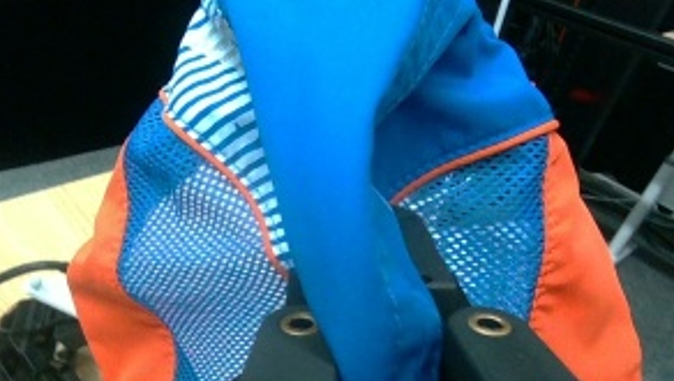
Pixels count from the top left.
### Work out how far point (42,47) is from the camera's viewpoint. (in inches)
around 56.2 in

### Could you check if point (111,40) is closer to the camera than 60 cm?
nope

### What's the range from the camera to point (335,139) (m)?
around 0.077 m

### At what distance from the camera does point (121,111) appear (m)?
around 1.676 m

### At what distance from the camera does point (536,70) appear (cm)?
around 205.9 cm

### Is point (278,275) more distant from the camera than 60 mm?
yep

